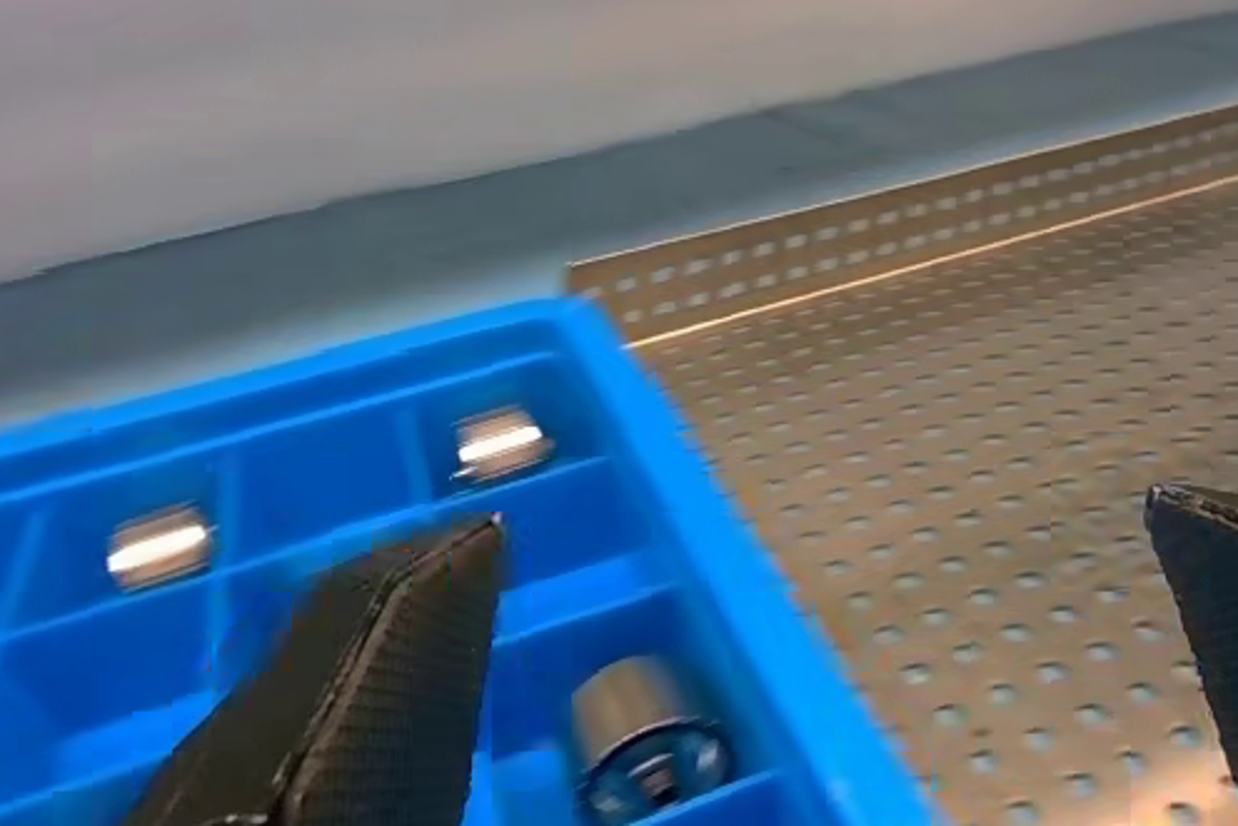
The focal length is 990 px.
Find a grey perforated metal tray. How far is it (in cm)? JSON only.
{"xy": [939, 380], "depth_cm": 36.7}
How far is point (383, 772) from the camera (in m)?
0.072
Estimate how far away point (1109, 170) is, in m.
0.465
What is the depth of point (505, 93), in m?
0.544
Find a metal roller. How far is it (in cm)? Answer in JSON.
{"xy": [650, 752], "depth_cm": 20.5}
